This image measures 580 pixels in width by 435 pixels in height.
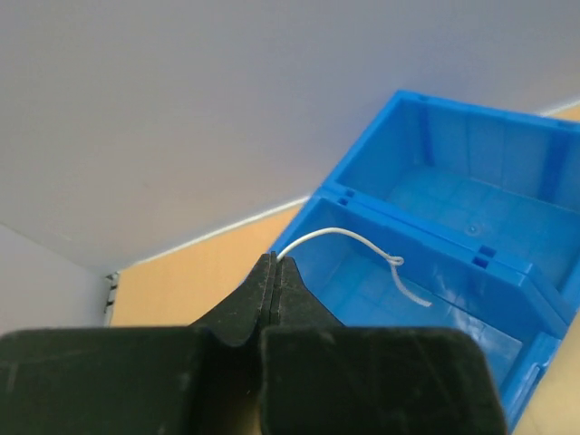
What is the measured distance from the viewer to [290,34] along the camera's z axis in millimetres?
341

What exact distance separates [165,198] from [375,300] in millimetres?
315

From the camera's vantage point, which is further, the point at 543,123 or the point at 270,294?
the point at 543,123

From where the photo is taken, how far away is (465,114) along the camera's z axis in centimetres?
35.4

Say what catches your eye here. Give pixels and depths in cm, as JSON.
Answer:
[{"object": "large blue bin", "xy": [435, 181], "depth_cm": 44.4}]

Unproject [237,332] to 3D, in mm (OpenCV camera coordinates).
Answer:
(-11, 22, 72)

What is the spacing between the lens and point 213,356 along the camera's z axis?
0.145 feet

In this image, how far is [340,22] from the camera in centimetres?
33.7

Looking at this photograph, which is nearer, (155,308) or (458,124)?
(458,124)

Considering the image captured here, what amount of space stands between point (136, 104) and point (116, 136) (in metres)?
0.053

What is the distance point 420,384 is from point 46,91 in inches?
17.47

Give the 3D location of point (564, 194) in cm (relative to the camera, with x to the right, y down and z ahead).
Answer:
(27.2, -2.8, 35.2)

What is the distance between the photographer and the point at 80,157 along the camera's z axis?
427 mm

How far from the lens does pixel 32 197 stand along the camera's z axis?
1.534ft

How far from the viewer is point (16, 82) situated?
0.347 metres

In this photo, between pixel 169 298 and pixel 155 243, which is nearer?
pixel 169 298

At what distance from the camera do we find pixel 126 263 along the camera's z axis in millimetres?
605

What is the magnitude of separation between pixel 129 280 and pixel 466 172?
0.529 m
